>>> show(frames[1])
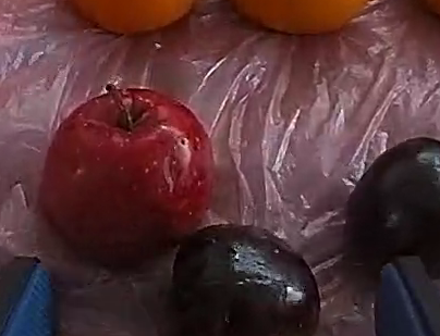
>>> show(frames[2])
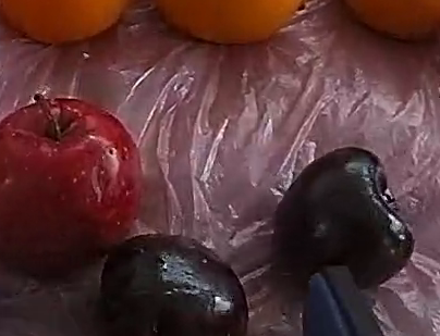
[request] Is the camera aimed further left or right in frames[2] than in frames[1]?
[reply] Right
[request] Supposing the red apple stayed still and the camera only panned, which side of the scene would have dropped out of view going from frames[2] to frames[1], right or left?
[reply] Right
